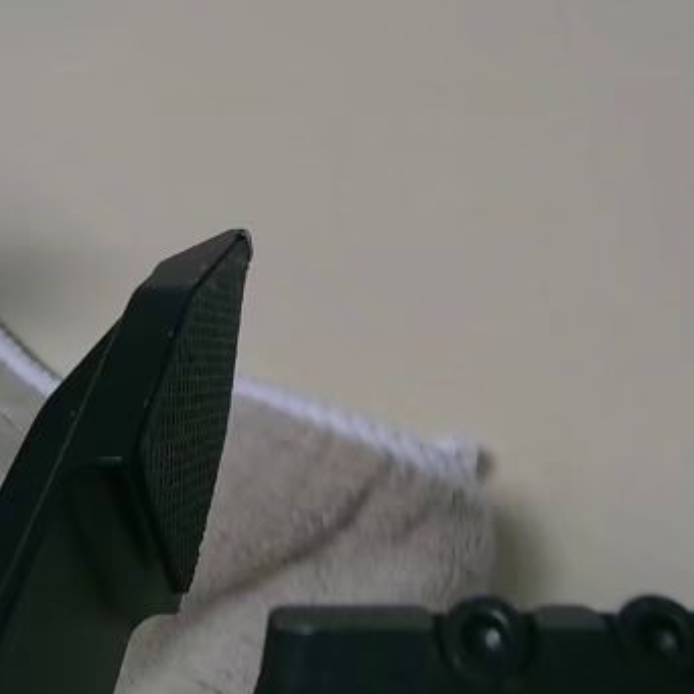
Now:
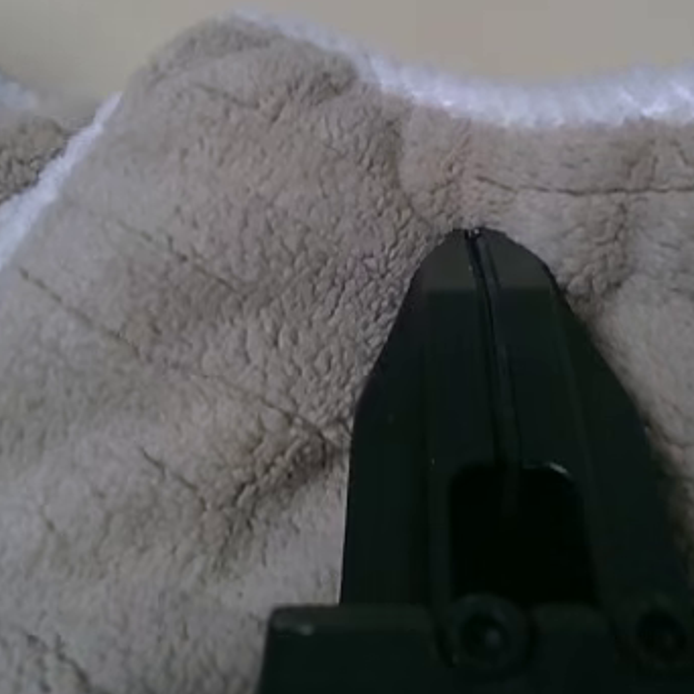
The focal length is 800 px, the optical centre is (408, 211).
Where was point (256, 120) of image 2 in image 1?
hidden
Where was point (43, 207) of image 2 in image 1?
hidden
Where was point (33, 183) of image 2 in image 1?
hidden
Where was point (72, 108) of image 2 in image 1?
hidden
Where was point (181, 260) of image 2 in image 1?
hidden
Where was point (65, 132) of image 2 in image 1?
hidden
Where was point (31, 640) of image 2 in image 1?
out of view
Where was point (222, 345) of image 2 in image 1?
hidden
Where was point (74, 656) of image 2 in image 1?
out of view
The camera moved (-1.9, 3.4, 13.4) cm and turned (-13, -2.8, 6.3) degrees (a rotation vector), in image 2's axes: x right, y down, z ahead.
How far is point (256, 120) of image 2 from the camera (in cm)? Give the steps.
Match in image 1: hidden, so can't triangulate
Depth by eye ≈ 13.5 cm
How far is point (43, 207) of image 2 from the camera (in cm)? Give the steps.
Match in image 1: hidden, so can't triangulate
Depth by eye ≈ 14.4 cm
